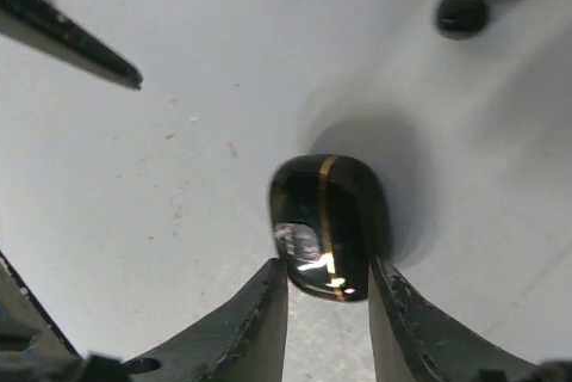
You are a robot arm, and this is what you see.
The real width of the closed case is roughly 1.6 in.
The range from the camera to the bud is 5.2 in.
